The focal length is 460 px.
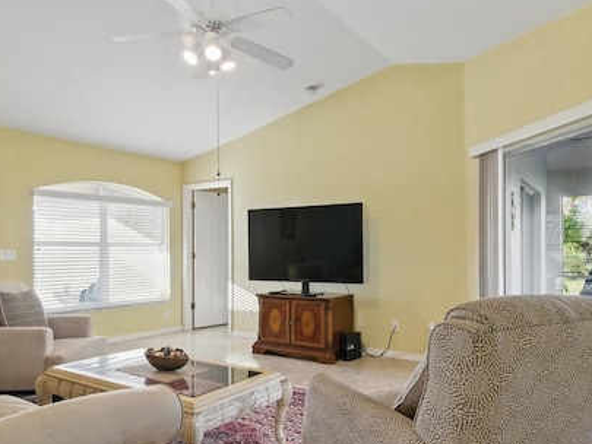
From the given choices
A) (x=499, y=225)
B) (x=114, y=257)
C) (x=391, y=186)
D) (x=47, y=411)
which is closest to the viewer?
(x=47, y=411)

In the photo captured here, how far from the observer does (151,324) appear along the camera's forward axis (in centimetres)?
609

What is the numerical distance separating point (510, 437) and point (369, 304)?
3781 millimetres

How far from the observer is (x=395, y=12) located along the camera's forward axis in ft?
11.9

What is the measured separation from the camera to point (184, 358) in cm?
258

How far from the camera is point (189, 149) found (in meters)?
6.21

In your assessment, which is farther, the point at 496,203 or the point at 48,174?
the point at 48,174

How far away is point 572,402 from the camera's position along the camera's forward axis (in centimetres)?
131

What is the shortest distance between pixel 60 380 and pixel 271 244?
3.04 metres

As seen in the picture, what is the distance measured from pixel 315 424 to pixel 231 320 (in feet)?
14.6

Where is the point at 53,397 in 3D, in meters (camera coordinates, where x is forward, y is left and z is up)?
(2.90, 1.54, -1.12)

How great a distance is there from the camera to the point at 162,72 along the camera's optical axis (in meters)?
4.23

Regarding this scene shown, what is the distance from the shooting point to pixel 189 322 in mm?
6515

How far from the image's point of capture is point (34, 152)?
5.06m

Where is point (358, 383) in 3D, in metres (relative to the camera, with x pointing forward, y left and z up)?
(3.88, -0.54, -1.38)

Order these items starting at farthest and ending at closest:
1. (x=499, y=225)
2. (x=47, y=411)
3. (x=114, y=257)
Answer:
(x=114, y=257)
(x=499, y=225)
(x=47, y=411)

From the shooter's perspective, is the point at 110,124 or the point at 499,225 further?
the point at 110,124

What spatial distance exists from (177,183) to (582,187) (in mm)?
4962

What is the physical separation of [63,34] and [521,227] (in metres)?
3.96

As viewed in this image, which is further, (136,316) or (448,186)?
(136,316)

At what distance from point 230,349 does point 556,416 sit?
4.38m

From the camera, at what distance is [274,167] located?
5767mm

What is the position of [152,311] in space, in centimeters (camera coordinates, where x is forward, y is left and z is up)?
(612, 190, -120)
